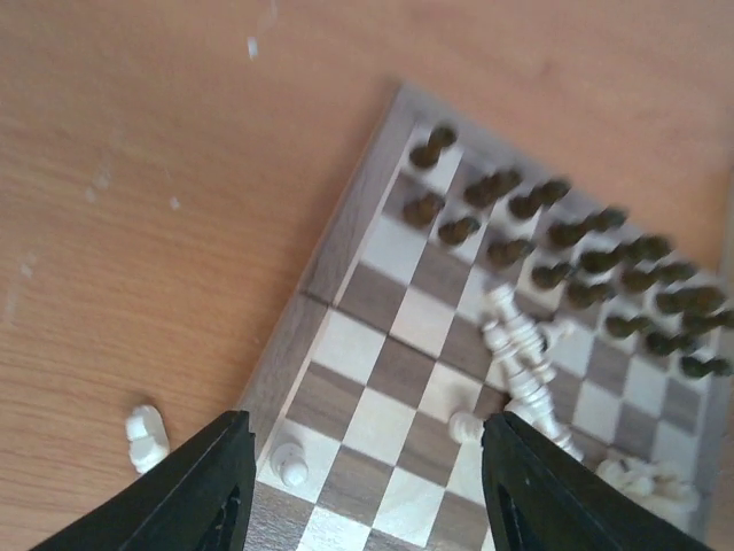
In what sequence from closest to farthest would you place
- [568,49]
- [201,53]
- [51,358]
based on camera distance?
[51,358], [201,53], [568,49]

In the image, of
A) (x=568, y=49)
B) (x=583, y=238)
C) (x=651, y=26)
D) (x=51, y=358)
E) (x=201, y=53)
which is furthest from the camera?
(x=651, y=26)

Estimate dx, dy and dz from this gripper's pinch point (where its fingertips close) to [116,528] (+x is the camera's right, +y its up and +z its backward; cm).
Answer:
(-3.1, 0.4, 4.1)

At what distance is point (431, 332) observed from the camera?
24.2 centimetres

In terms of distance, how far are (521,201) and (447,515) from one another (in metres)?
0.18

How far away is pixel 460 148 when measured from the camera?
26.9 centimetres

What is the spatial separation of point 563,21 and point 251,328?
331 millimetres

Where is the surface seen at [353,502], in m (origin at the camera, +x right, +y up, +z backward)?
(-0.005, -0.108, -0.215)

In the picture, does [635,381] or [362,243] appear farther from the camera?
[635,381]

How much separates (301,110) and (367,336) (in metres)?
0.14

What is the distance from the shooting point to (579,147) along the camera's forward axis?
1.078 ft

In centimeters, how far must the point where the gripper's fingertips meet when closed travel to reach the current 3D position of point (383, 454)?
13.9

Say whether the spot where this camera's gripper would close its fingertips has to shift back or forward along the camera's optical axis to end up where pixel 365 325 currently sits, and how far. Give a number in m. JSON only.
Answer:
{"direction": "forward", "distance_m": 0.136}

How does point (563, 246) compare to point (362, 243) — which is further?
point (563, 246)

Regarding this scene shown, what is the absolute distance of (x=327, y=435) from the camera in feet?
0.71

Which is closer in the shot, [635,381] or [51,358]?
[51,358]

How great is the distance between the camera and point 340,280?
0.760ft

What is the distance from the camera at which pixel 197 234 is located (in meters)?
0.24

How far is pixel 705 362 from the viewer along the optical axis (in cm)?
27.6

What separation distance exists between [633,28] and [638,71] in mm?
40

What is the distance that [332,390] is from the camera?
0.723 feet

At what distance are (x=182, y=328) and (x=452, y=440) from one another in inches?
5.96

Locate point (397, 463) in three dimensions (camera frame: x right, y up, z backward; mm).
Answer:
(17, -93, -224)

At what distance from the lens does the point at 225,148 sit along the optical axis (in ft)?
0.83

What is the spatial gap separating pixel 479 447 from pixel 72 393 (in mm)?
205

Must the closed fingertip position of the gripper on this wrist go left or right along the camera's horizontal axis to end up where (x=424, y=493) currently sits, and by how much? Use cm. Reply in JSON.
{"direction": "right", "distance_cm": 3.0}

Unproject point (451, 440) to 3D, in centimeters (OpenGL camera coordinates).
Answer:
(4.6, -8.5, -23.4)
